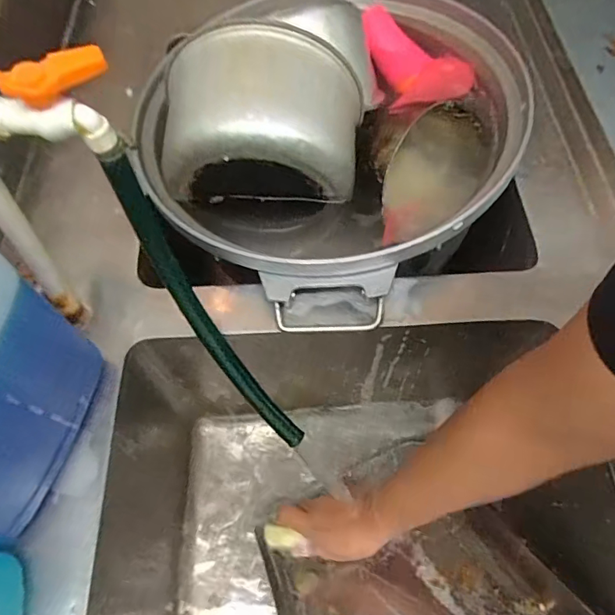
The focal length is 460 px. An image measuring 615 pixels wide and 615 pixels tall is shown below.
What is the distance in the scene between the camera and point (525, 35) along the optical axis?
2.248 ft

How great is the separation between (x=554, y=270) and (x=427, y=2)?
41.2 centimetres

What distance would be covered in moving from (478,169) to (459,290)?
7.83 inches

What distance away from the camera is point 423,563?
1.860 ft

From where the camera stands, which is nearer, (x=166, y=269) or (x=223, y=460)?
(x=166, y=269)

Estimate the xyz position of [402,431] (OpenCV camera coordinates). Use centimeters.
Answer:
(14.5, 19.0, 70.9)

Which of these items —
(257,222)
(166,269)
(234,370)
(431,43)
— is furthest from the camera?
(431,43)

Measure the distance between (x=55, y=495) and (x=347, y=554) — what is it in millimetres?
343

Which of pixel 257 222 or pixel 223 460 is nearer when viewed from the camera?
pixel 257 222

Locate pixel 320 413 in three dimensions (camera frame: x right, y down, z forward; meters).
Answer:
(0.020, 0.165, 0.716)

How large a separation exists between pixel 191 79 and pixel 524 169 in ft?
1.33

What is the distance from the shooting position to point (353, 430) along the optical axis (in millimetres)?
708

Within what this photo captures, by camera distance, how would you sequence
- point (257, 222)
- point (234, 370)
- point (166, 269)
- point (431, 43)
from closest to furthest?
point (166, 269), point (234, 370), point (257, 222), point (431, 43)

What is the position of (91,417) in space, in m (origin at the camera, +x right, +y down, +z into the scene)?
(-0.206, 0.105, 0.442)

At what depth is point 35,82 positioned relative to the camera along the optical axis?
284 millimetres

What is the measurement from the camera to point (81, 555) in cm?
39.2

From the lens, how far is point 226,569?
63.1cm

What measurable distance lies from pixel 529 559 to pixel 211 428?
0.46 meters

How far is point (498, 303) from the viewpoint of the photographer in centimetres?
49.5

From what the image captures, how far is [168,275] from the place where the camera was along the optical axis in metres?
0.43

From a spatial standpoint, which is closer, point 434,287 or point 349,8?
point 434,287

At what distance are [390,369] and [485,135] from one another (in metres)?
0.32

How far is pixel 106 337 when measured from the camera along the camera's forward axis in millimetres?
490
